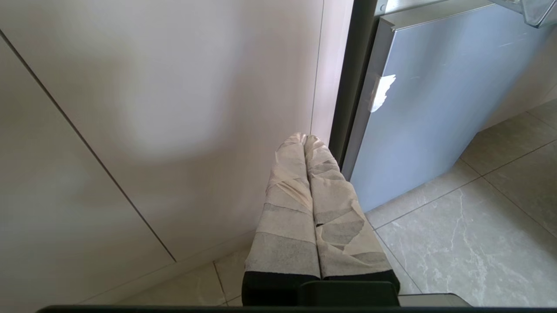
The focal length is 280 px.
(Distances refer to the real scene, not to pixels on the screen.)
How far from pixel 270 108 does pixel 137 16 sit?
0.29 meters

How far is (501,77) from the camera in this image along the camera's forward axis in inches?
31.68

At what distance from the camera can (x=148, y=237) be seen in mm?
659

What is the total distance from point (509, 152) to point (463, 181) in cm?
32.4

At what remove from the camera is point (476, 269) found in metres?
0.98

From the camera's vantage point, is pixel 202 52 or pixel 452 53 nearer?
pixel 202 52

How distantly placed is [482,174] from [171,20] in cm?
136.6

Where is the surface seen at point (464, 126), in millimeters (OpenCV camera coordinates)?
(623, -113, 936)

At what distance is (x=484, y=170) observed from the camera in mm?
1239

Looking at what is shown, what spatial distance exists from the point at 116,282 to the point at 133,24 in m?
0.66

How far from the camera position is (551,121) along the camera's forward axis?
4.715 feet

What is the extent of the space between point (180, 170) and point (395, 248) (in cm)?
83.7

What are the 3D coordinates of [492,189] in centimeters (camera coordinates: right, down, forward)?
(90.9, 12.2, 118.8)

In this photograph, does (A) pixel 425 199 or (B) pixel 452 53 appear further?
(A) pixel 425 199

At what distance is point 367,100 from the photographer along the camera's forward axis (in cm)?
62.0

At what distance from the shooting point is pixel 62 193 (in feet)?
1.48

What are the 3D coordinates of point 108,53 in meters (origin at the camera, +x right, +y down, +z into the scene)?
(-0.213, -0.135, 0.351)

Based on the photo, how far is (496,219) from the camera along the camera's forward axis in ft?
3.61

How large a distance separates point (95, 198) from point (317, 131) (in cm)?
50.3

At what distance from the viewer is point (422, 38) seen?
52.3 centimetres

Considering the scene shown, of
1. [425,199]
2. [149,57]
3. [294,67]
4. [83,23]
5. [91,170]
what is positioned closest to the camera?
[83,23]

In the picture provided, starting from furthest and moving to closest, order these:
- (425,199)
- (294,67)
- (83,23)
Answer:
(425,199)
(294,67)
(83,23)

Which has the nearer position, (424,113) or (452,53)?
(452,53)
